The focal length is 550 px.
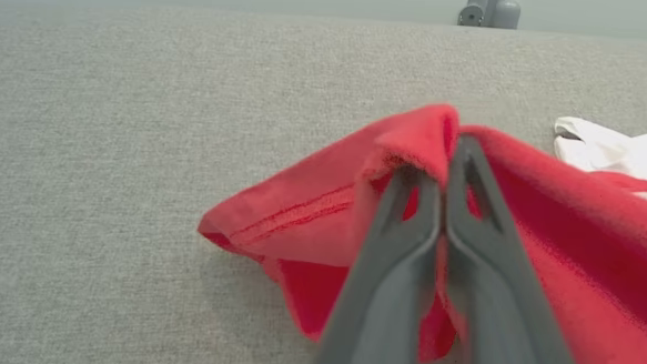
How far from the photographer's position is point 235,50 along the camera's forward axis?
40.1 cm

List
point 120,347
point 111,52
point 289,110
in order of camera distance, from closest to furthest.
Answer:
point 120,347 → point 289,110 → point 111,52

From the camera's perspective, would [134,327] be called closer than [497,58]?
Yes

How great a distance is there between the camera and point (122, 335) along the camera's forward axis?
0.252 m

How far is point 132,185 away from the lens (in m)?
0.305

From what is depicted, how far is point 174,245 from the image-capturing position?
281 millimetres

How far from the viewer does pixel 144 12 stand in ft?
1.447

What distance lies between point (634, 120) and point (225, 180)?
0.283 metres

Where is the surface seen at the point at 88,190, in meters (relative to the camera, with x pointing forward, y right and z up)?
(0.304, -0.118, -0.003)

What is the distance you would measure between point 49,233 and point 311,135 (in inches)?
5.50

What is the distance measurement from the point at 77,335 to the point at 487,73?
0.302m

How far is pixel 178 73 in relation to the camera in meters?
0.373

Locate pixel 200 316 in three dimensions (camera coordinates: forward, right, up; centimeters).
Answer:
(25.7, -5.2, -5.8)

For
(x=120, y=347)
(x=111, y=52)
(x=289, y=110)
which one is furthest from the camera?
(x=111, y=52)

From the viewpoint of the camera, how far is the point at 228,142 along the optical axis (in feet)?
1.078

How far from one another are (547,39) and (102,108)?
14.17 inches

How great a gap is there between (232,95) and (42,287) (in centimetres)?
15.1

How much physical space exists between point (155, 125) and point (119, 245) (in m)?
0.084

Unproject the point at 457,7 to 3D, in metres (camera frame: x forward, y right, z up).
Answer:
(0.742, 0.191, 0.252)

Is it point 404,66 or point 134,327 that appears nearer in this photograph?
point 134,327

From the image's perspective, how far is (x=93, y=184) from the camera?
12.08 inches

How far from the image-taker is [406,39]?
0.430 m

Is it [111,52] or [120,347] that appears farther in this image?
[111,52]
